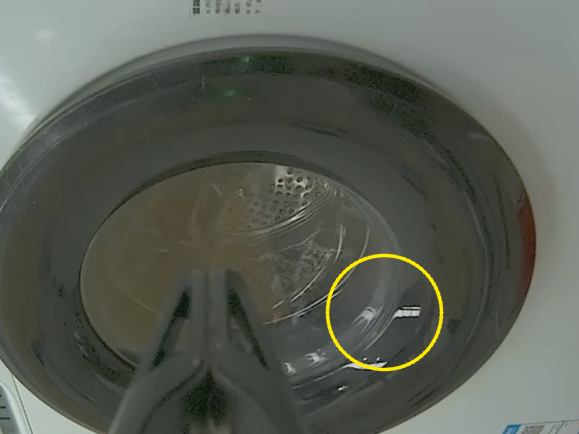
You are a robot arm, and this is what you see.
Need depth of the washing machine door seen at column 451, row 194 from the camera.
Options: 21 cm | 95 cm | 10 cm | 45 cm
45 cm

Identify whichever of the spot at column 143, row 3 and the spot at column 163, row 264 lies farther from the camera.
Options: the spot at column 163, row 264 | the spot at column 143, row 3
the spot at column 163, row 264

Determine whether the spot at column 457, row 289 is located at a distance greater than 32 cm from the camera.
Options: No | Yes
Yes

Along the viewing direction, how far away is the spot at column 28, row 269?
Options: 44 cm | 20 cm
44 cm

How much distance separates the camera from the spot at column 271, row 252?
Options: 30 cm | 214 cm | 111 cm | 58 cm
58 cm

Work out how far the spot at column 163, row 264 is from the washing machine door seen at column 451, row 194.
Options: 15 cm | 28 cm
28 cm

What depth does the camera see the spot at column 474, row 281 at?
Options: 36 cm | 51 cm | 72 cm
51 cm

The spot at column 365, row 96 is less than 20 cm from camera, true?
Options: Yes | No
No

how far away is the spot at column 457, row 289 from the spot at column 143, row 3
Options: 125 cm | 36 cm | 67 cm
36 cm

